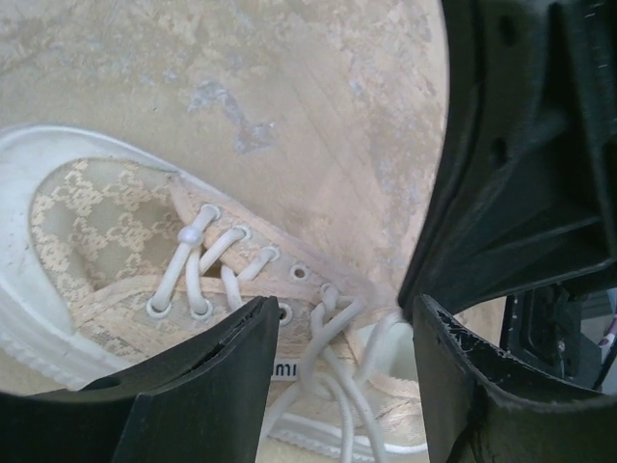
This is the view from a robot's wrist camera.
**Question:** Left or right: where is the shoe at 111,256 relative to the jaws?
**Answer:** left

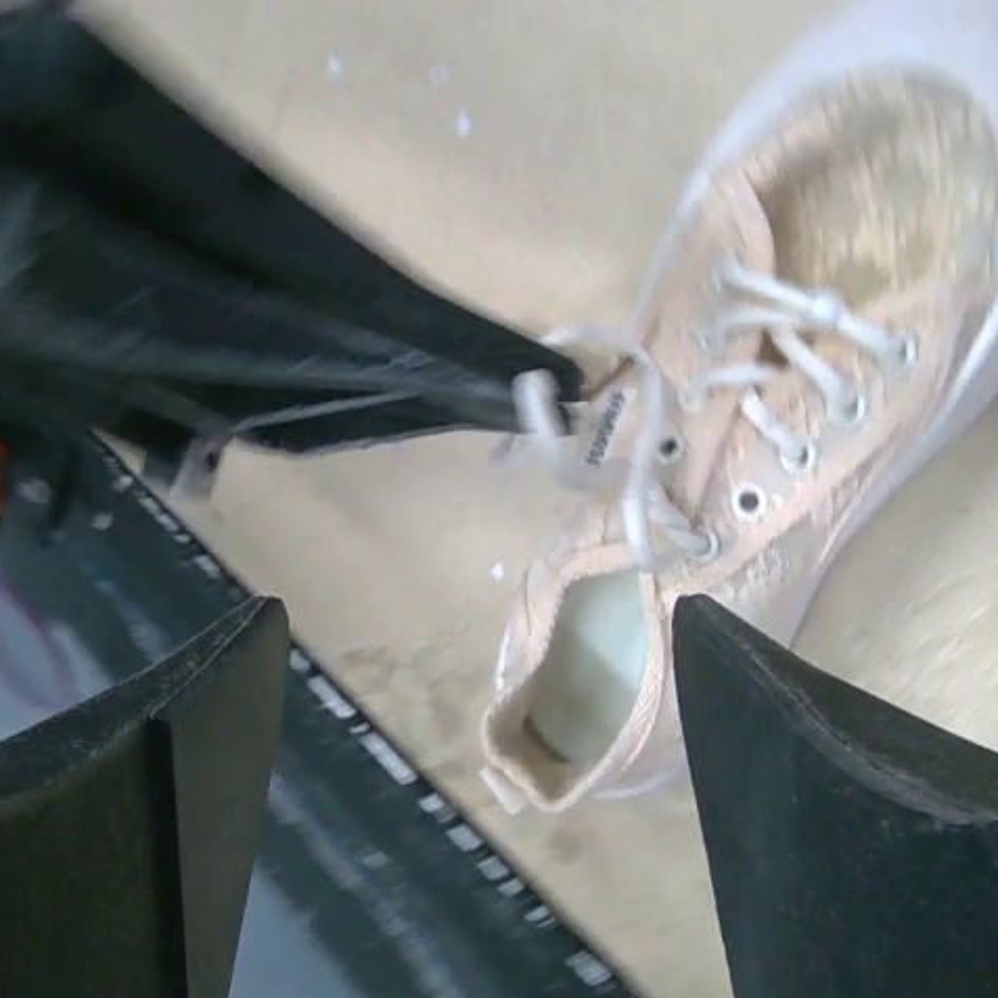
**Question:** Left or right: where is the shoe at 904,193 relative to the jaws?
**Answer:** right

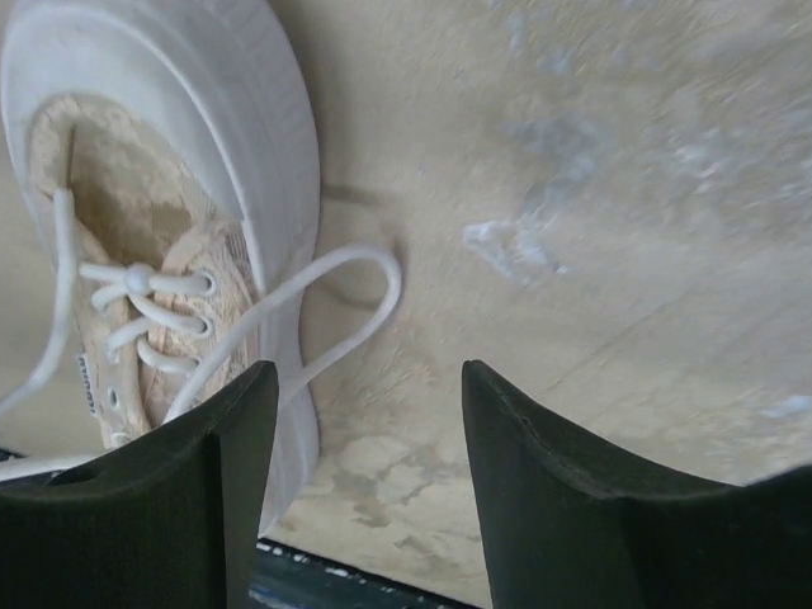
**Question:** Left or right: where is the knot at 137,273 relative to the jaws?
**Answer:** left

